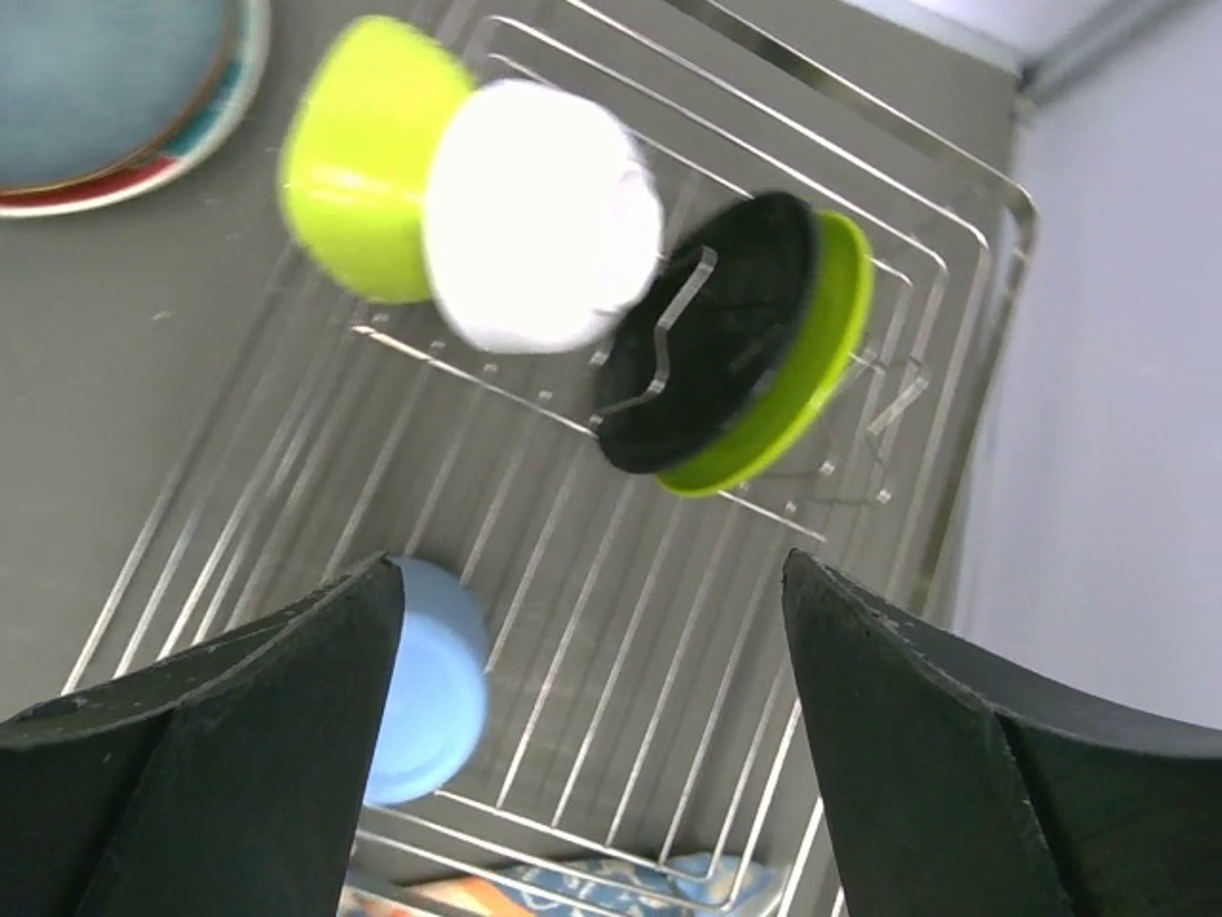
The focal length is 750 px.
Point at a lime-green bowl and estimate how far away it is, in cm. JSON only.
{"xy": [778, 419], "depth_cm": 30.4}
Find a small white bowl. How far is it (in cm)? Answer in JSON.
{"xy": [545, 220], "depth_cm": 26.9}
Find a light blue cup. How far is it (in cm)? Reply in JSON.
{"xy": [434, 715], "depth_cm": 23.7}
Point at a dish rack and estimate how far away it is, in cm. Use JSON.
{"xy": [358, 434], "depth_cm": 38.9}
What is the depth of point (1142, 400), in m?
0.43
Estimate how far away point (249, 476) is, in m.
0.37
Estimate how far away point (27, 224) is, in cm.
36.1
